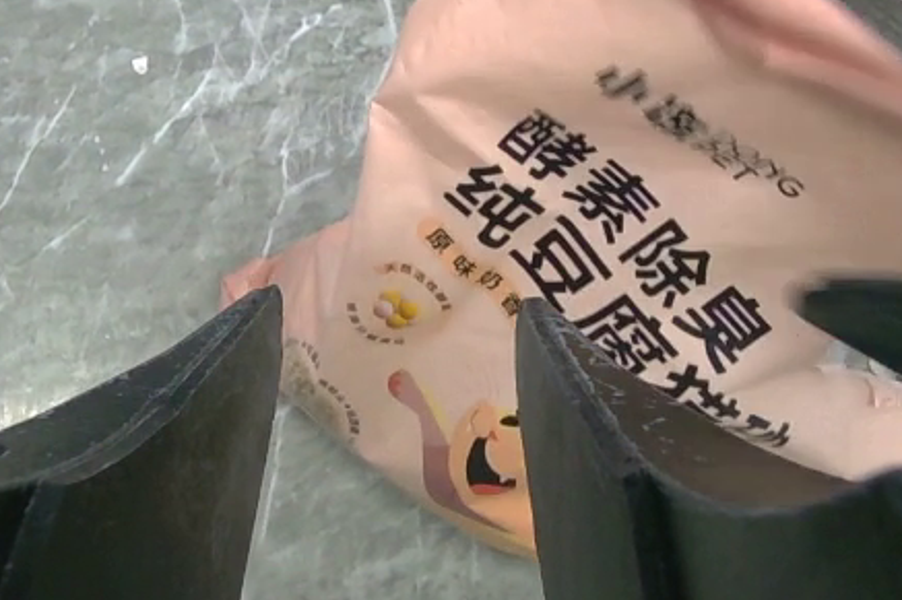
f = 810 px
How far should the hand move laterally to line up with the bag near column 636, row 130? Roughly is fine.
Right by 6 centimetres
Report the distance the bag near column 636, row 130 lies ahead of the fingertips along the gripper's heading. Roughly is fine.
8 centimetres
